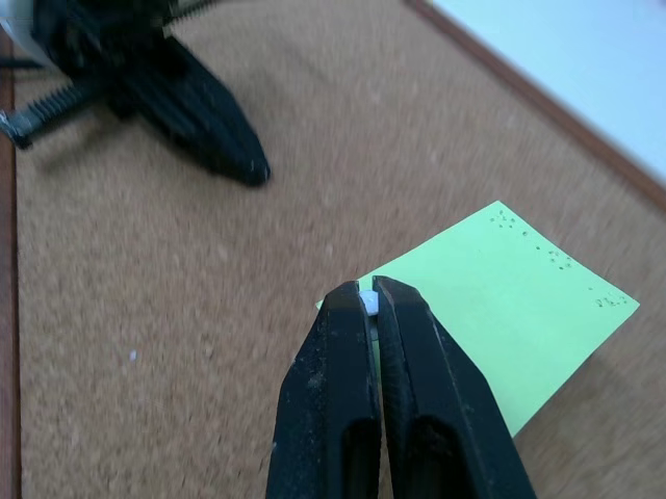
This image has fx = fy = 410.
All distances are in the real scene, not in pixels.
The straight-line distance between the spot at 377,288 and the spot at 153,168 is 5.1 in.
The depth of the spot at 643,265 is 6.6 in.
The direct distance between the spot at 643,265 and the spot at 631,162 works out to 2.7 in.
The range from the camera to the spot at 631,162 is 8.1 in.
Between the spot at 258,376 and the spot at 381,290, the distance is 2.3 in.
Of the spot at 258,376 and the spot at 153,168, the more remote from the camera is the spot at 153,168.
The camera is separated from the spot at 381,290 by 3.6 in.
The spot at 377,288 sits 3.9 in from the camera.
